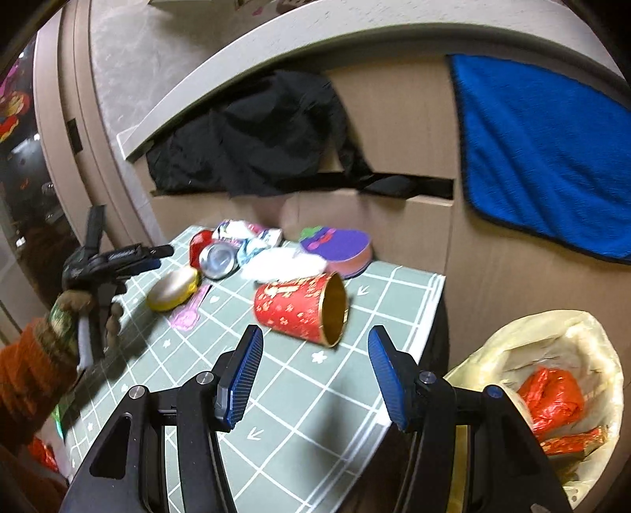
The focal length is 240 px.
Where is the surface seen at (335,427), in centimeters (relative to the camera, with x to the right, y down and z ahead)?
(1.8, 13.4, 17.1)

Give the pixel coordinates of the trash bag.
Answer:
[552,355]

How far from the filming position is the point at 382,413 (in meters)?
0.172

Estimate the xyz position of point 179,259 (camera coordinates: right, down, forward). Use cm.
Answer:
(-29.2, -1.6, 47.0)

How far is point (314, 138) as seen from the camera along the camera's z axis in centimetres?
25.5

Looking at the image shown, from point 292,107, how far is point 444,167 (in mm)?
182

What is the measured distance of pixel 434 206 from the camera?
0.787 ft

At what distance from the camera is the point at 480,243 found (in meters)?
0.227

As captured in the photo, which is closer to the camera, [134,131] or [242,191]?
[242,191]

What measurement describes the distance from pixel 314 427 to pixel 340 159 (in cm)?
26.4

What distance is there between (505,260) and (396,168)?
0.544 feet

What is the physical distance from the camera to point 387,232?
0.297 meters

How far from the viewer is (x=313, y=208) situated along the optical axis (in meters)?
0.344

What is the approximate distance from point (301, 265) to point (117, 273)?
0.936 feet

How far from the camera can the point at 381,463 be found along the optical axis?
0.152 m

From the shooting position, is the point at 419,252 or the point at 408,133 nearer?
the point at 408,133

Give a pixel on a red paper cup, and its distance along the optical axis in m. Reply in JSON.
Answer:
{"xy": [301, 310], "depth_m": 0.217}

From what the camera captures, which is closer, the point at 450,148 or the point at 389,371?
the point at 389,371

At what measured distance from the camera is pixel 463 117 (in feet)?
0.509
